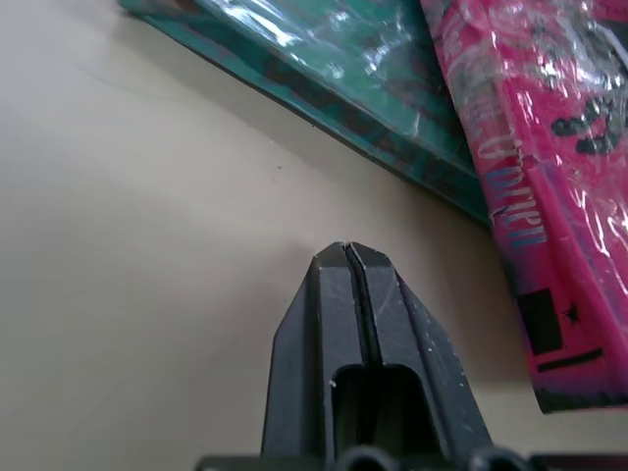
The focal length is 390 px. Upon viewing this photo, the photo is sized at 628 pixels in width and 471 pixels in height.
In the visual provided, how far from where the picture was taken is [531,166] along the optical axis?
10.0 centimetres

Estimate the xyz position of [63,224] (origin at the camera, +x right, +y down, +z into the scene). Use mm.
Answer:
(-65, -3, 99)

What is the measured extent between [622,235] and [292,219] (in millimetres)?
87

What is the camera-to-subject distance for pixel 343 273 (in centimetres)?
7.0

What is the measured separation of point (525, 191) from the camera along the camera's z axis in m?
0.10

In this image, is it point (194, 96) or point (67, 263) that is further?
point (194, 96)

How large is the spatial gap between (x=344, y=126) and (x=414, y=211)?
1.54 inches

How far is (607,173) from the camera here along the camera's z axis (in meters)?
0.10

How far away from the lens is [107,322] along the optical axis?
0.299ft

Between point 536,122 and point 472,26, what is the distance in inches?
1.56

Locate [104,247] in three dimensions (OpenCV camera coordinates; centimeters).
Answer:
(-5.4, 0.3, 9.9)

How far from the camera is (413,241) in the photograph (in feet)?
0.43

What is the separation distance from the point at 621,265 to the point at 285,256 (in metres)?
0.08

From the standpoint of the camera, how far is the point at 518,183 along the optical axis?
101 millimetres

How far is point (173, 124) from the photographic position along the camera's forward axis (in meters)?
0.12

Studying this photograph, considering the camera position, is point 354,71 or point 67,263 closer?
point 67,263

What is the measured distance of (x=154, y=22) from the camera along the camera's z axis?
5.26 inches

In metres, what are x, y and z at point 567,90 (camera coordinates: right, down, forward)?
(0.074, -0.043, 0.112)

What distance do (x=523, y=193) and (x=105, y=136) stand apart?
0.12 metres

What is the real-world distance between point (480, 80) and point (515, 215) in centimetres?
4.3
